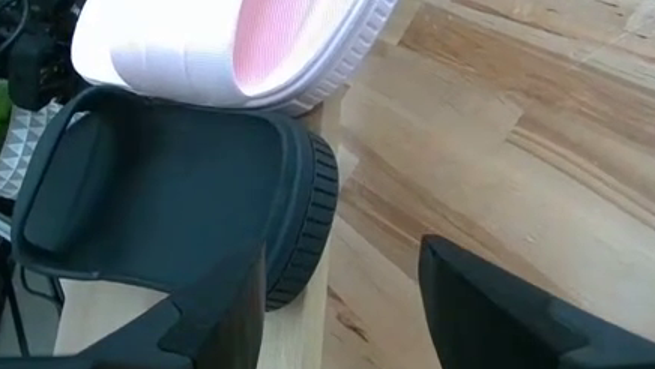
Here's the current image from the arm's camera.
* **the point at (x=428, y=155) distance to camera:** 33.8 cm.
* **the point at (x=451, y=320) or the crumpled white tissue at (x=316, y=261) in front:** Crumpled white tissue not found.
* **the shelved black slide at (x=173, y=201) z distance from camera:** 21.2 cm.
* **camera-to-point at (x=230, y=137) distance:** 19.4 cm.
